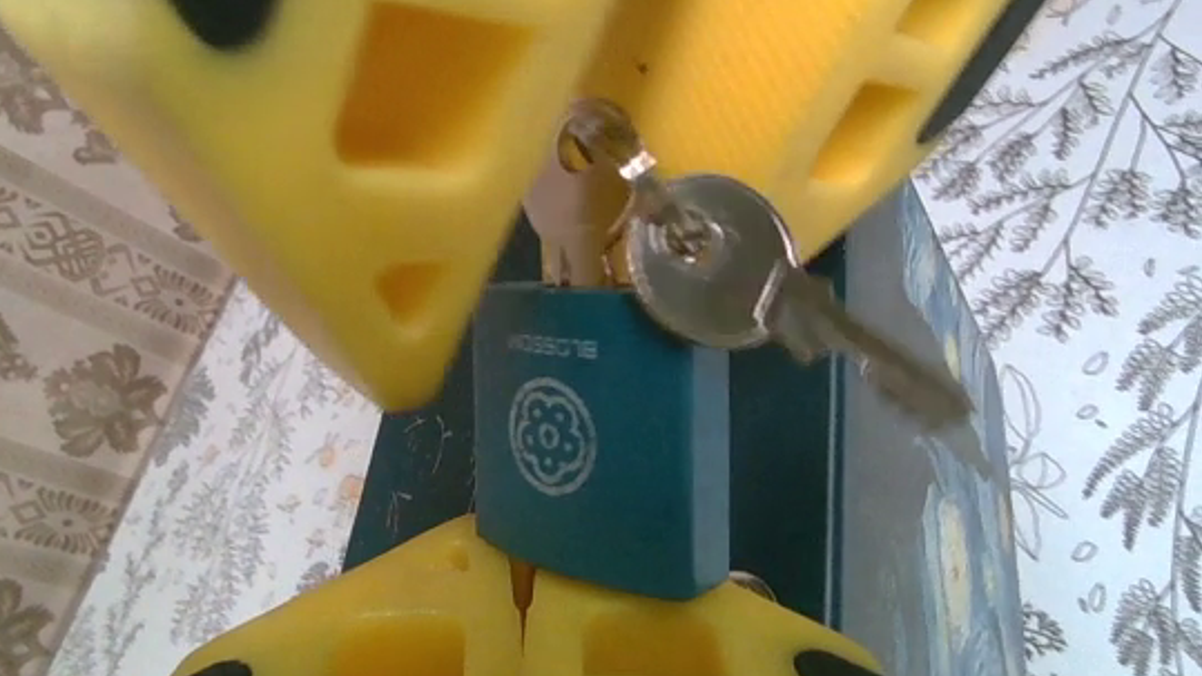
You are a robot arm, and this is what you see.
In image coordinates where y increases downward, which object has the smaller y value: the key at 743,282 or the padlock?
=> The key.
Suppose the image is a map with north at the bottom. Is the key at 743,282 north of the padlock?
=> No.
